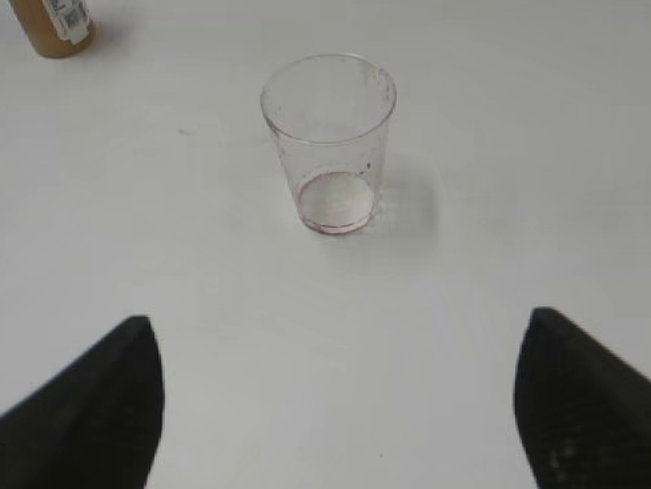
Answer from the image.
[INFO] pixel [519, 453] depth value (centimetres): 32.1
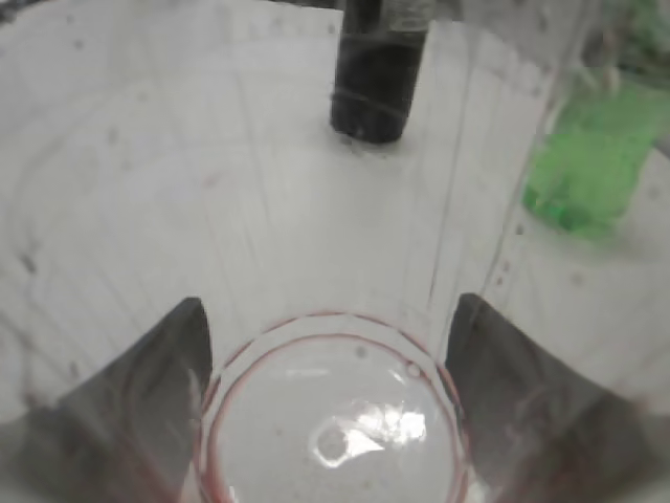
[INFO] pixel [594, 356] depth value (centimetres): 23.2
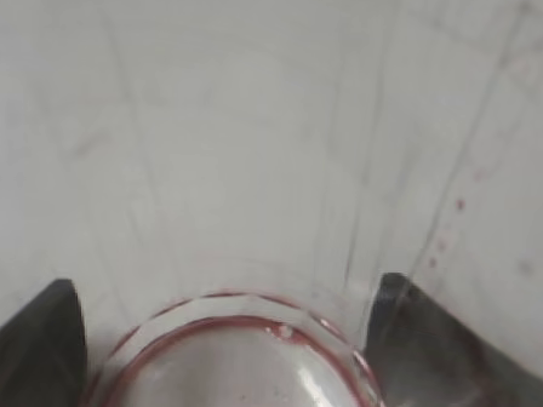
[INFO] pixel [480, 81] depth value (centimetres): 16.6
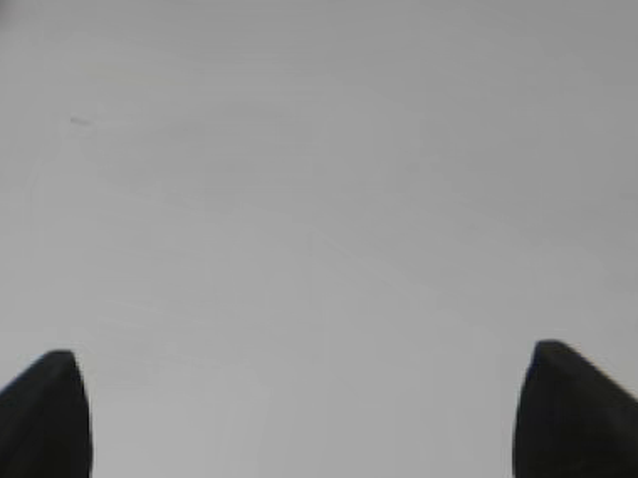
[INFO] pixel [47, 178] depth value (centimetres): 43.1
